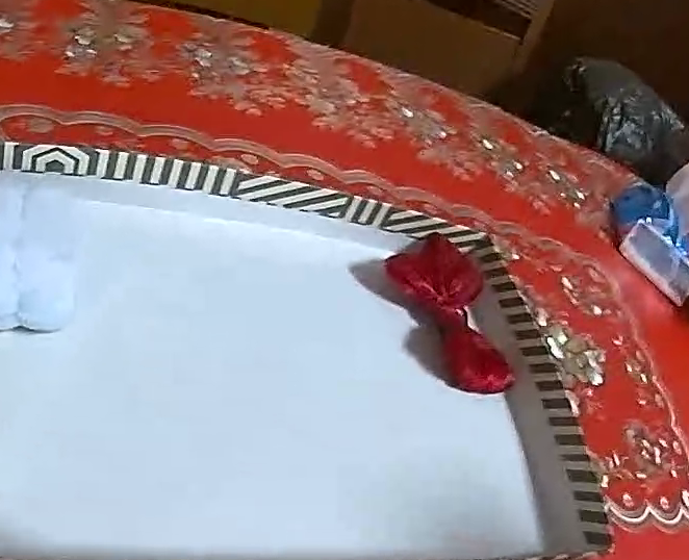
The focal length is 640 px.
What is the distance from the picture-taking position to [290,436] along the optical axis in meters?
0.292

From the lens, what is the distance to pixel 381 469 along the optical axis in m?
0.305

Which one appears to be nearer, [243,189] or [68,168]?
[68,168]

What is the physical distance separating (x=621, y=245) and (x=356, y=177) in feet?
1.152

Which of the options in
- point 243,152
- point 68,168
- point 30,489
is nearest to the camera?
point 30,489

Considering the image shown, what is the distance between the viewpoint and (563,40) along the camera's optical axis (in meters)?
1.131

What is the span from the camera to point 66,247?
0.263m

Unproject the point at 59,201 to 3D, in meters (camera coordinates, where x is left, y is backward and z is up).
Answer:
(0.133, -0.287, 0.042)

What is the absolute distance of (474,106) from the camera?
75.9 centimetres

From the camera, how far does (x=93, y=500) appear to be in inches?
8.83

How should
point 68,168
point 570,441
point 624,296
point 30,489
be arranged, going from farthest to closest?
point 624,296, point 570,441, point 68,168, point 30,489

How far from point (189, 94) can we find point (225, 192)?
15.8cm

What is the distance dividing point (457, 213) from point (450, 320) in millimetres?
171

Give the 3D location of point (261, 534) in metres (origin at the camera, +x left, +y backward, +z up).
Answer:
(0.032, -0.250, -0.105)

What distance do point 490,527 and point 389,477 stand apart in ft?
0.215

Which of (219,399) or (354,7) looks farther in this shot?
(354,7)

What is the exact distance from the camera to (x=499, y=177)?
2.076ft

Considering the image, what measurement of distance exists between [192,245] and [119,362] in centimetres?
9.5

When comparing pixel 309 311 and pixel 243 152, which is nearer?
pixel 309 311

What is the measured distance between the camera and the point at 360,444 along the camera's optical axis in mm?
309

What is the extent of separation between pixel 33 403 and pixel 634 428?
42.3 cm

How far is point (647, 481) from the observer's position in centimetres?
42.5

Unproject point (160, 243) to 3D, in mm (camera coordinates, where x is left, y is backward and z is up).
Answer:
(98, -340, 21)
